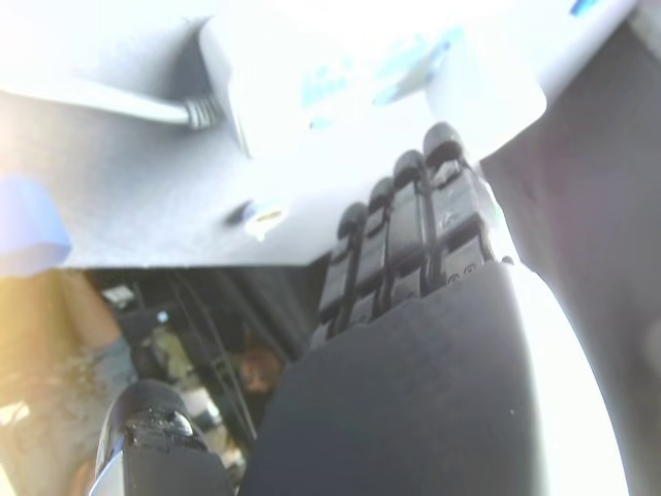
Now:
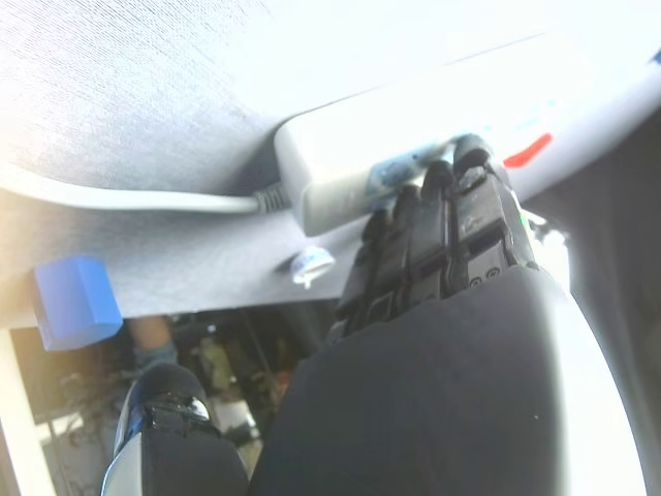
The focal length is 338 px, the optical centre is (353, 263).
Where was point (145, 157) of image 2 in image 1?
[88, 57]
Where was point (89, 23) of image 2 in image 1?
out of view
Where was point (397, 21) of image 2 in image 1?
out of view
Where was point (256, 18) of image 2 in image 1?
out of view
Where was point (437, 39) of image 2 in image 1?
out of view
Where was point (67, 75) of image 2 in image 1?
out of view
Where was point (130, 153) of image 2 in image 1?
[73, 50]
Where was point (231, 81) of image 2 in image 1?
out of view
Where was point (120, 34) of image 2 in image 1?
out of view
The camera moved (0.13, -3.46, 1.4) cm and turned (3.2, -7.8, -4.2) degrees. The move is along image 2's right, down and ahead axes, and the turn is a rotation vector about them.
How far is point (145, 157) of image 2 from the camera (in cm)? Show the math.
In image 1: (88, 57)
Lens distortion: small
Corrected for the turn = (88, 57) rotated by (-3.2, 7.8, 4.2) degrees = (175, 83)
Shift in y = 83 − 157 = -74 px
Pixels from centre = 83 − 263 = -180 px
Depth = (focal length × move down − pixels from centre × move ahead) / shift = (338 × (-3.46) − (-180) × 1.4) / (-74) = (-1169.48 − (-252)) / (-74) = -917.48 / (-74) = 12.4 cm
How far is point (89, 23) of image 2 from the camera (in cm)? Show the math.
In image 1: out of view, so can't triangulate
Depth ≈ 7.4 cm
